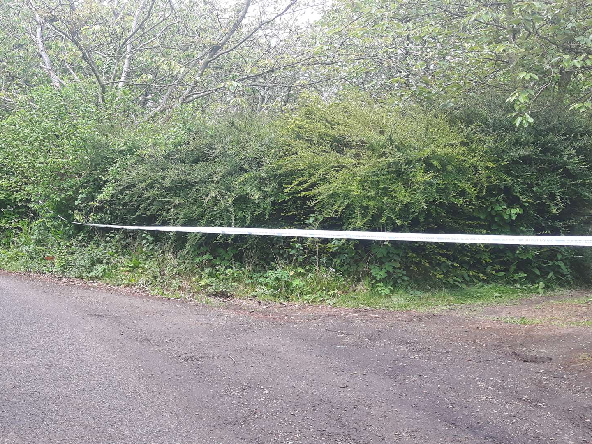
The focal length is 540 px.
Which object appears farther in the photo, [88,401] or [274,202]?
[274,202]

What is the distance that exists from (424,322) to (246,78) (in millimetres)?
9351

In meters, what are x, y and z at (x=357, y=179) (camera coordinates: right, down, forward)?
(0.86, -0.60, 7.58)

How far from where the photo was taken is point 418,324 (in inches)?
248

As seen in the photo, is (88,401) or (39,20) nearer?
(88,401)

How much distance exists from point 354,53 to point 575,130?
5593mm

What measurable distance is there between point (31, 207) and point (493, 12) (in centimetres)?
955

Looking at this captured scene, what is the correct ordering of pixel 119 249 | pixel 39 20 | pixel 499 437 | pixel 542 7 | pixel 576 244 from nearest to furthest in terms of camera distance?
pixel 499 437
pixel 576 244
pixel 542 7
pixel 119 249
pixel 39 20

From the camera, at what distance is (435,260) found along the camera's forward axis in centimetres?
802

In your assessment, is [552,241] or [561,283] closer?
[552,241]

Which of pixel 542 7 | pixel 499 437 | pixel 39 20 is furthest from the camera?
pixel 39 20

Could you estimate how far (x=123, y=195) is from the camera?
9.35 m

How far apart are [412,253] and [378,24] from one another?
13.7ft

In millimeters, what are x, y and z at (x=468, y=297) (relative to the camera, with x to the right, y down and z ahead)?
(2463, 1083, 7720)

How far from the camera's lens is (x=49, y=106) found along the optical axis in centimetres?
1044

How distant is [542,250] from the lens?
8.33 meters

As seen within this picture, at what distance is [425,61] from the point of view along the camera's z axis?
36.1 feet

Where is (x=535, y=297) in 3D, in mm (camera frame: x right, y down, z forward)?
(3437, 1090, 7774)

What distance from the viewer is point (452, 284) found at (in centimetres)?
806

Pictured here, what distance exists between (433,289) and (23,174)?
323 inches

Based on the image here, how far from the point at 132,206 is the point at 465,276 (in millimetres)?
5792

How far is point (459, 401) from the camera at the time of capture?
13.0 feet

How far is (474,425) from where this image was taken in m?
3.57
